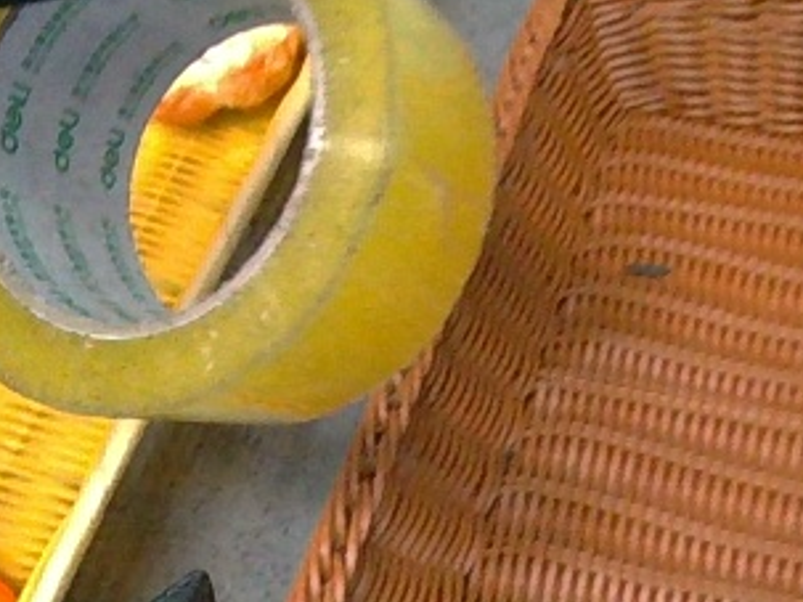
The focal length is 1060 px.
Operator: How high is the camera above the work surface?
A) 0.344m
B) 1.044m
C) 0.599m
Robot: A
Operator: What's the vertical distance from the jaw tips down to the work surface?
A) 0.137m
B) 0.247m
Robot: B
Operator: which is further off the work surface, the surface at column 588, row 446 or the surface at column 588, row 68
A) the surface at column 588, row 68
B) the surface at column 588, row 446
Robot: A
